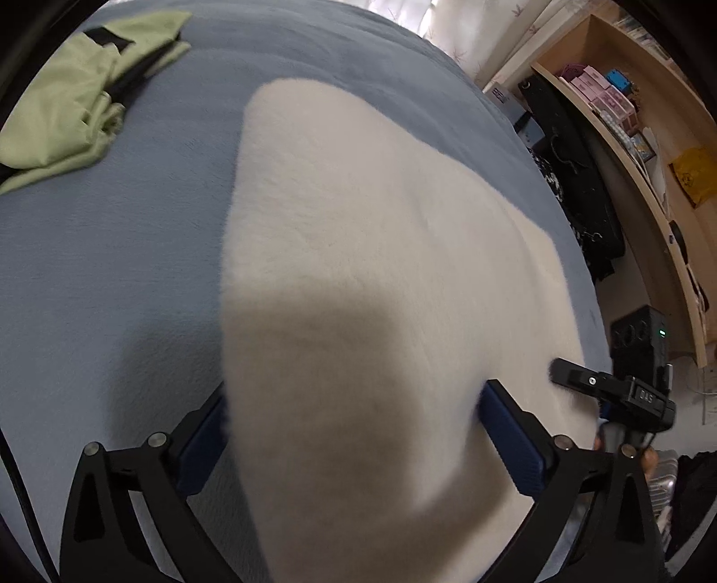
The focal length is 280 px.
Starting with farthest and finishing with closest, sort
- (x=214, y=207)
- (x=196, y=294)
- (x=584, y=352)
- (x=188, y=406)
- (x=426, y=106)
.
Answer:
(x=426, y=106) > (x=584, y=352) > (x=214, y=207) > (x=196, y=294) > (x=188, y=406)

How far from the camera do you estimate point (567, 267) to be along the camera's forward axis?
0.368 metres

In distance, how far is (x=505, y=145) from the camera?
1.485 ft

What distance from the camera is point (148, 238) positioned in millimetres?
119

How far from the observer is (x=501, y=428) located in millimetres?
90

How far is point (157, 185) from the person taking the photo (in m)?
0.131

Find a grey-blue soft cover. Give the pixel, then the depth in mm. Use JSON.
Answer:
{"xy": [135, 251], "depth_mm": 113}

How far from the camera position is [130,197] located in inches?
4.74

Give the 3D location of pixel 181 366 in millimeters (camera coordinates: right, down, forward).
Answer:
(-82, 30, 107)

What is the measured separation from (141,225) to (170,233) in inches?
0.87

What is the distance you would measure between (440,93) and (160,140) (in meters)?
0.490

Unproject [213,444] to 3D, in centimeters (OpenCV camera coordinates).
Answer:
(-5.0, 4.9, 7.8)

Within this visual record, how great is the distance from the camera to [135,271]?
4.34 inches

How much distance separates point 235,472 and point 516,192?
19.14 inches

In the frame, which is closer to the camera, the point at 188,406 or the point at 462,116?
the point at 188,406

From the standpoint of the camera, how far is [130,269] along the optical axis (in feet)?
0.358

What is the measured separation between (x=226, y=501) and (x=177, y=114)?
0.910 ft

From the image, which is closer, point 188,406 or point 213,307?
point 188,406
